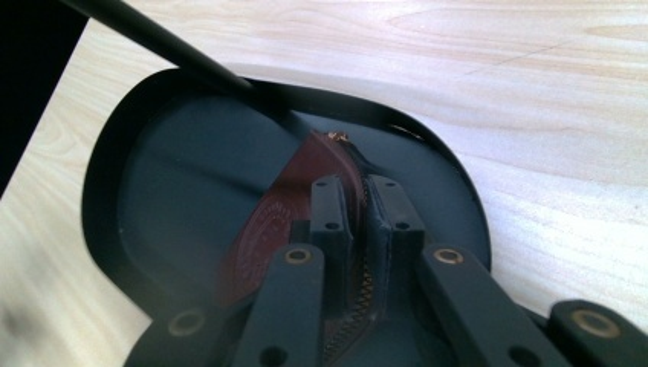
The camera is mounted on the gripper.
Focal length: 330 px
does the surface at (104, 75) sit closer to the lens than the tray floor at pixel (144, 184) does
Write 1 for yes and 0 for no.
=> 0
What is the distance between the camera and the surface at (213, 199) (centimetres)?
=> 22.9 cm
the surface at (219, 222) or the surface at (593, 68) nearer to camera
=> the surface at (593, 68)
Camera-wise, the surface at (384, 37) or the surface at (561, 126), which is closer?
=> the surface at (561, 126)
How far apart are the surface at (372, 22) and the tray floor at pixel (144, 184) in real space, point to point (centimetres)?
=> 21.5 cm
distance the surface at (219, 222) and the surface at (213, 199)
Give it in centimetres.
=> 1.8 cm
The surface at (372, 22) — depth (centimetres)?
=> 20.5 cm
